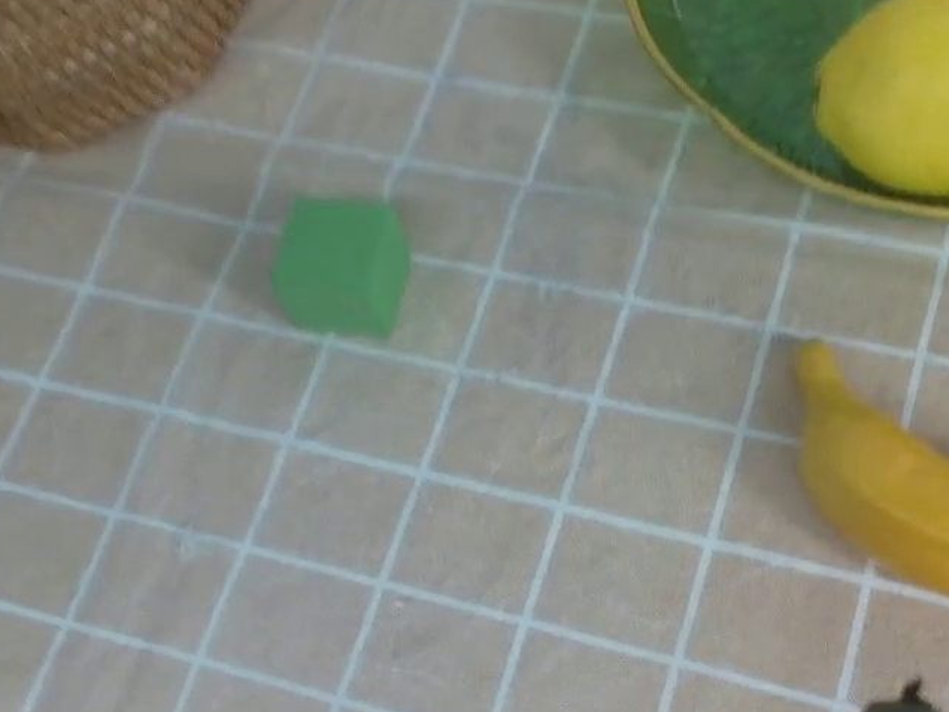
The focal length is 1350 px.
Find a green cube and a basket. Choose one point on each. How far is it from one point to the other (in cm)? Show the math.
Green cube: pixel (342, 266), depth ≈ 43.9 cm
Basket: pixel (17, 30), depth ≈ 45.0 cm
Difference across the image ≈ 13.4 cm
Depth difference = 45.0 − 43.9 = 1.1 cm
Distance = √(difference across the image² + depth difference²) = √(13.4² + 1.1²) = 13.4 cm
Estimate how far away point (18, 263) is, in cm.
50.2
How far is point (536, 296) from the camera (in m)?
0.47
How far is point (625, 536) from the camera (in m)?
0.43
